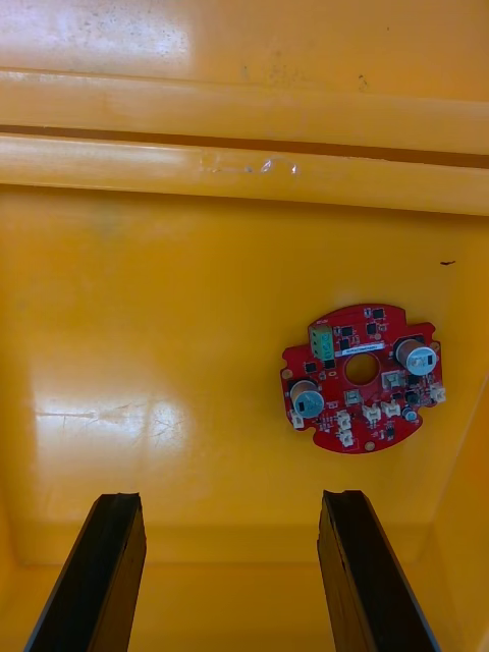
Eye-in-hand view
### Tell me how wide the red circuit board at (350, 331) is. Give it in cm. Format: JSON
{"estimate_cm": 9.0}

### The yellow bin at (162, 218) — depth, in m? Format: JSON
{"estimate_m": 0.198}

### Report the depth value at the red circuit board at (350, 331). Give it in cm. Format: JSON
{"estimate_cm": 22.1}

